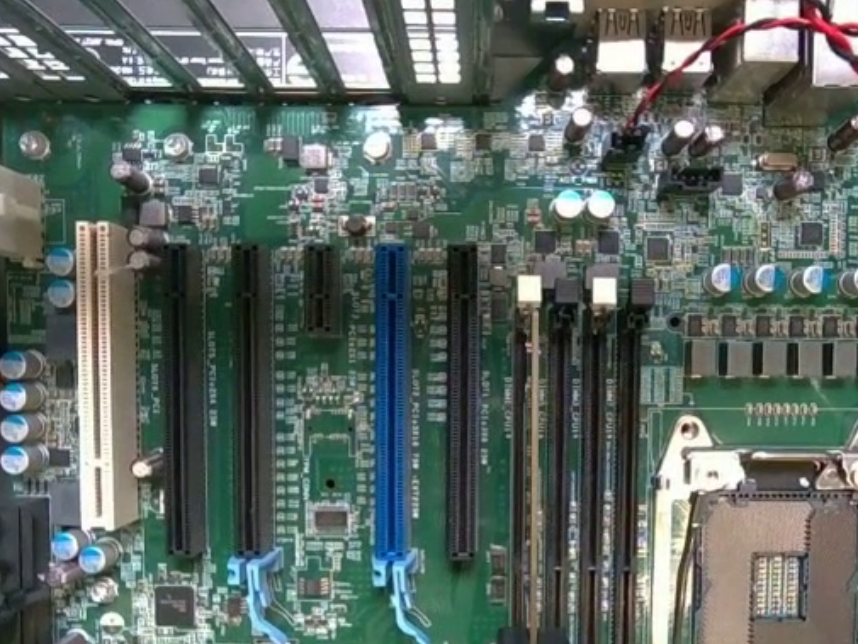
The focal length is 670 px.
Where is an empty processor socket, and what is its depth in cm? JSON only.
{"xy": [780, 585], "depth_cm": 20.3}
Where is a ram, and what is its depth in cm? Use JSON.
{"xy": [529, 490], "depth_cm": 20.1}
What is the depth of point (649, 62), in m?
0.191
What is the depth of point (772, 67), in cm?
17.3
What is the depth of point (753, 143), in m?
0.199
